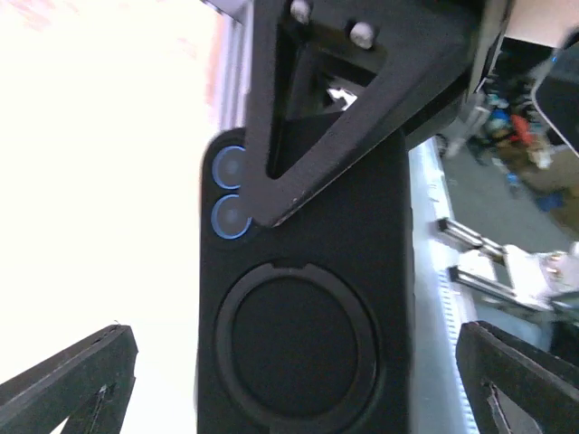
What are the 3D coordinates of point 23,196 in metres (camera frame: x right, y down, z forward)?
(-0.228, -0.018, 0.299)

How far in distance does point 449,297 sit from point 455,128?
4.312ft

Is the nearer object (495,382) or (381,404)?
(495,382)

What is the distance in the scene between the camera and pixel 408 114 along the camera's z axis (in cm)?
9.7

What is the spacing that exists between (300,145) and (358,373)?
0.072 m

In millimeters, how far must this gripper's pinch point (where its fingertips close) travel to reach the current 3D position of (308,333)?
15

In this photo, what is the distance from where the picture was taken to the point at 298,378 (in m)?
0.110

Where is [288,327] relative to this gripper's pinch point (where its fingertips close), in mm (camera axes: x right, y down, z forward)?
(-2, 1, 17)

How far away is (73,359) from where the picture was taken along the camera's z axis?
72 mm

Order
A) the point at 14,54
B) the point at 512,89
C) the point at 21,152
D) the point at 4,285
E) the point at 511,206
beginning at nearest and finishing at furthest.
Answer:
1. the point at 4,285
2. the point at 21,152
3. the point at 14,54
4. the point at 512,89
5. the point at 511,206

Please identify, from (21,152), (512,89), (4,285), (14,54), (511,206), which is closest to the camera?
(4,285)

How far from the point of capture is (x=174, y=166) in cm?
40.7

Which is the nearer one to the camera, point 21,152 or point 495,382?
point 495,382

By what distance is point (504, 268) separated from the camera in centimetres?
92.6

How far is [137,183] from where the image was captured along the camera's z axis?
37.0 cm

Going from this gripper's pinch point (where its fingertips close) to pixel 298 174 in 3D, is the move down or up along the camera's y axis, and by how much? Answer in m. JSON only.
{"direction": "up", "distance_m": 0.047}

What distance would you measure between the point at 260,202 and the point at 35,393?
7.2 cm

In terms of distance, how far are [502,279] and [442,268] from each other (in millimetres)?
309

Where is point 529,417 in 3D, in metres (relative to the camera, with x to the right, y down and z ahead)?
(0.051, 0.042, 0.074)

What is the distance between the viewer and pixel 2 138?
30.5 centimetres

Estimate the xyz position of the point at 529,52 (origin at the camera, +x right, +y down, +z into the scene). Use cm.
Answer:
(95.1, -65.8, 139.2)

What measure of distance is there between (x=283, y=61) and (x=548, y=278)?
97.5 cm

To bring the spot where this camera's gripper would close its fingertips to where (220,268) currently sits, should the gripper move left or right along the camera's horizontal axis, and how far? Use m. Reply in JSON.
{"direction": "left", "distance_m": 0.026}

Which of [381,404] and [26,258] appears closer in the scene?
[381,404]

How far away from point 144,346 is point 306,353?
0.849 ft

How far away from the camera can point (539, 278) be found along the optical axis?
847 millimetres

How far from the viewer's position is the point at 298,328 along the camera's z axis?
0.111 meters
